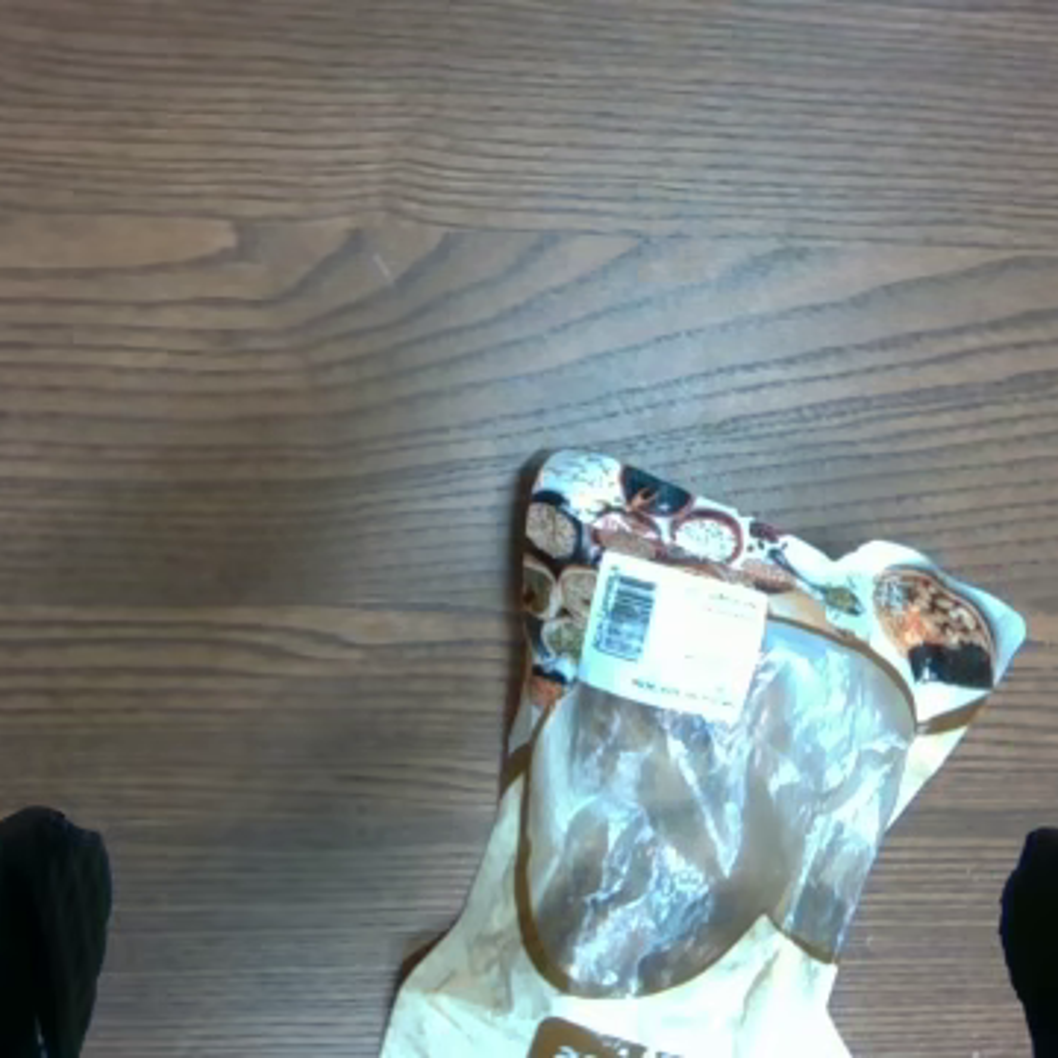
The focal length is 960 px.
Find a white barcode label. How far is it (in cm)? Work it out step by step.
Pixel: (677, 621)
Edge pixels: (593, 617), (757, 662)
Apparent size = sqrt((757 - 593)^2 + (662 - 617)^2) = 170 px
Actual size: about 4.8 cm
Depth = focal length * actual size / apparent size = 960 * 4.8 / 170 = 27.1 cm
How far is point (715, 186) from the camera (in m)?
0.314
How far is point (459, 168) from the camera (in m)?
0.306
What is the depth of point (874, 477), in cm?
32.4
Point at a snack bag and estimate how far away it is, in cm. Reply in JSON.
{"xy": [762, 680], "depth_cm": 27.2}
